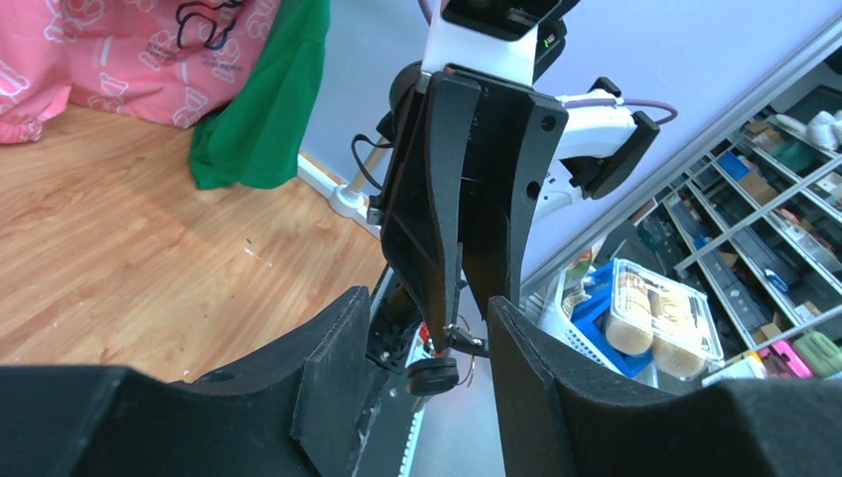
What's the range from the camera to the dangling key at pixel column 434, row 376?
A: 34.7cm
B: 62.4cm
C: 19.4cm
C
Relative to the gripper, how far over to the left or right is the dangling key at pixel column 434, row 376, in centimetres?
0.3cm right
